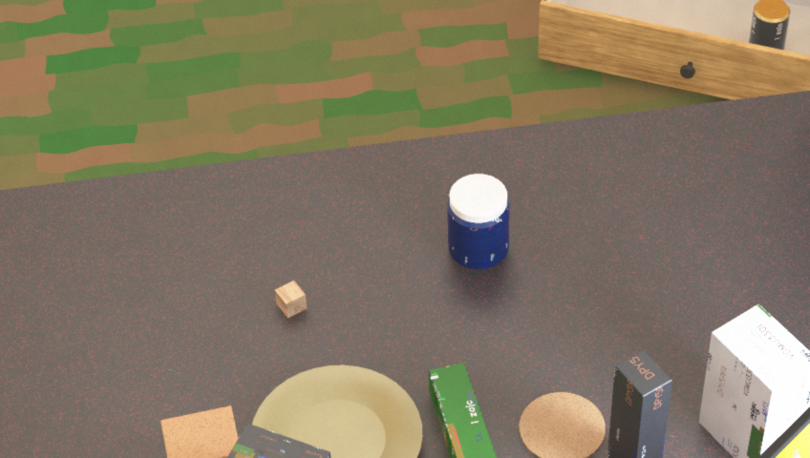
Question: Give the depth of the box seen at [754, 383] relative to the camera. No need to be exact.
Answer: About 7 ft

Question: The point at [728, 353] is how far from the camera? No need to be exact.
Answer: About 7 ft

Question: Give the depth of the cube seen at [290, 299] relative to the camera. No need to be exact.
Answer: About 8 ft

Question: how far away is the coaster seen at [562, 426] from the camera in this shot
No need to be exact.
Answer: About 7 ft

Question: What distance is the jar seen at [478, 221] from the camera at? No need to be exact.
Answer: About 7 ft

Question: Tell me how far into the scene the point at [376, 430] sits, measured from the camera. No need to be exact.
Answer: About 7 ft

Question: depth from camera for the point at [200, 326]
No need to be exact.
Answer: About 8 ft

